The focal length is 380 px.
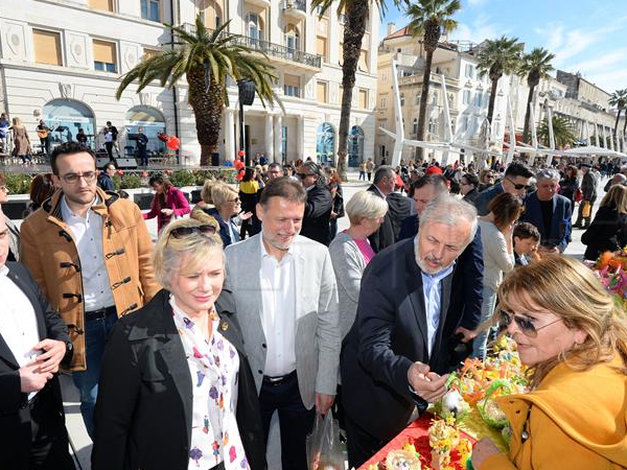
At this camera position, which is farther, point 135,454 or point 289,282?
point 289,282

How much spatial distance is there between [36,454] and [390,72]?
1805 inches

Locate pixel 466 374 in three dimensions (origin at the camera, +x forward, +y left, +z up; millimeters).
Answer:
(2429, -981, -887)

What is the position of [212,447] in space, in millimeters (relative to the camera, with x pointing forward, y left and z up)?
(1960, 505, -1067)

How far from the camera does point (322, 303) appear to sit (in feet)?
8.63

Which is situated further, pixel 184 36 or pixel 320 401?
pixel 184 36

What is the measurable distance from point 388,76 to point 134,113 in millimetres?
29647

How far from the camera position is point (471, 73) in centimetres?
4670

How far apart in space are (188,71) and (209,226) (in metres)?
17.3

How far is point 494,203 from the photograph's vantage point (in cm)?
383

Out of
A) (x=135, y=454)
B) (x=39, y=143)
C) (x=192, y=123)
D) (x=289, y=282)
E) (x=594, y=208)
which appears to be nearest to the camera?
(x=135, y=454)

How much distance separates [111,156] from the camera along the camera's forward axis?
17.8 m

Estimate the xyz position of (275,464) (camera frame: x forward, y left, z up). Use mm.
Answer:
(3280, 317, -1930)

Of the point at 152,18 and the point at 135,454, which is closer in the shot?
the point at 135,454

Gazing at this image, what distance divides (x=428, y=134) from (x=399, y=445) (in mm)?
44544

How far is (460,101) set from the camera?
4629 centimetres

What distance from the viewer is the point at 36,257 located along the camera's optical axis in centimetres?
280

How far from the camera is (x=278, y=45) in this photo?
27388mm

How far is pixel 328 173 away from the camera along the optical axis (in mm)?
10223

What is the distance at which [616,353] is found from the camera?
1.26 metres

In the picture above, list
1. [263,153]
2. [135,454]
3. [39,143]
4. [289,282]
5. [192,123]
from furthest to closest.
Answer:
1. [263,153]
2. [192,123]
3. [39,143]
4. [289,282]
5. [135,454]

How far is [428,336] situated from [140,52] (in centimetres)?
2552

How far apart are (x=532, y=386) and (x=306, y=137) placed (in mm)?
30642
